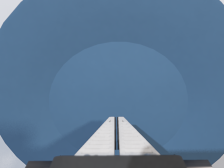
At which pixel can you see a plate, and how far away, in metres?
(113, 75), 0.160 metres

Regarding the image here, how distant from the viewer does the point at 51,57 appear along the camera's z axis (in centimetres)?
14.9

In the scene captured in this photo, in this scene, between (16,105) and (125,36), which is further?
(16,105)

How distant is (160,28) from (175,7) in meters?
0.019

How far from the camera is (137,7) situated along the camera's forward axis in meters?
0.127

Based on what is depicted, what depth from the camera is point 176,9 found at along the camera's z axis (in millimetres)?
126

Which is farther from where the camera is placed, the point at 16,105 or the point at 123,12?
the point at 16,105

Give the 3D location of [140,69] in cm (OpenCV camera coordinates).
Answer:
(2.7, -1.4, 15.7)

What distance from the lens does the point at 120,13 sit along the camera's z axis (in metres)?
0.130

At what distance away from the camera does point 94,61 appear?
154 mm

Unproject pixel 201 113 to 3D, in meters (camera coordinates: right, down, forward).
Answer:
(0.095, 0.031, 0.172)

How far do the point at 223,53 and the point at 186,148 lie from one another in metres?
0.116

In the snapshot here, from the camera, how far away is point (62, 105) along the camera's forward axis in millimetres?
175

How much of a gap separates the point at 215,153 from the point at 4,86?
23.7 centimetres

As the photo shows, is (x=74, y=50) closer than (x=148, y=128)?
Yes

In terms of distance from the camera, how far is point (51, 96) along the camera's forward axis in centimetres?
17.1

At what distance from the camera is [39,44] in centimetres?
14.1
